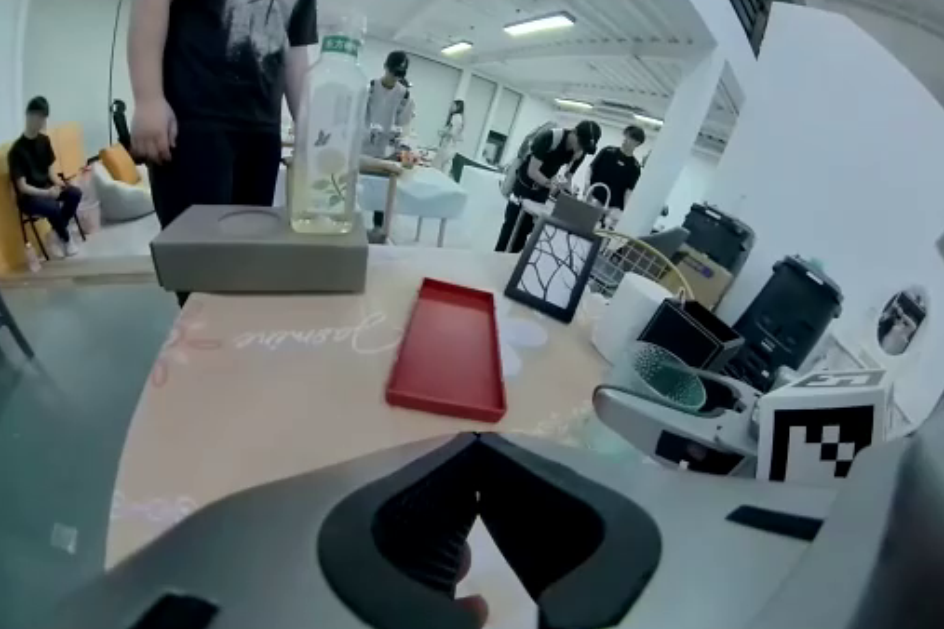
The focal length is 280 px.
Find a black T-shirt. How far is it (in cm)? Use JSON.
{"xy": [613, 168], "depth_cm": 236.7}
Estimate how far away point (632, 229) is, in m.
2.21
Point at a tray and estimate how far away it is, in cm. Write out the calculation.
Pixel: (447, 358)
Opposite edges: (403, 340), (500, 358)
Size in pixels = √((500 - 403)² + (358 - 340)²) = 99 px
Physical size ≈ 10.5 cm
Distance = focal length × physical size / size in pixels = 280 × 10.5 / 99 = 29.7 cm
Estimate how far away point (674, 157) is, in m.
1.89
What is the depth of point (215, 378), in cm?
18.0
